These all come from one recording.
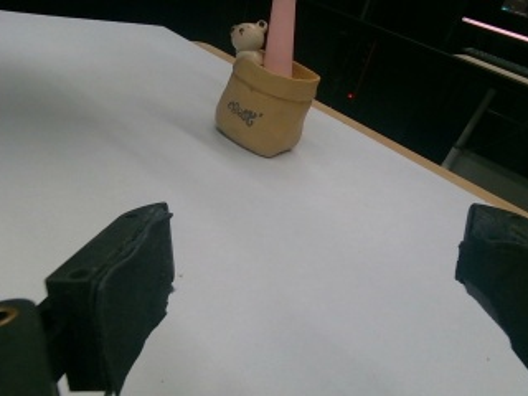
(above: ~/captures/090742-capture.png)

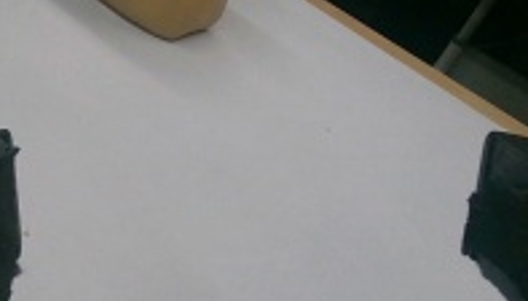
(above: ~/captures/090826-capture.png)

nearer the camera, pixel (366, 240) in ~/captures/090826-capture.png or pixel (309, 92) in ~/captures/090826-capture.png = Pixel (366, 240) in ~/captures/090826-capture.png.
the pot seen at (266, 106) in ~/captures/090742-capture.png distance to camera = 31.0 centimetres.
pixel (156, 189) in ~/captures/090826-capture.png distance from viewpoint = 22.1 centimetres.
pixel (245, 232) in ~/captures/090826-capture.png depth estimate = 22.5 centimetres.
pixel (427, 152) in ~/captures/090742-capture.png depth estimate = 168.4 centimetres.
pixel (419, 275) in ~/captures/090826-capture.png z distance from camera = 25.3 centimetres.
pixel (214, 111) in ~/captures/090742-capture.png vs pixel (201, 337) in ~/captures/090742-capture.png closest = Pixel (201, 337) in ~/captures/090742-capture.png.
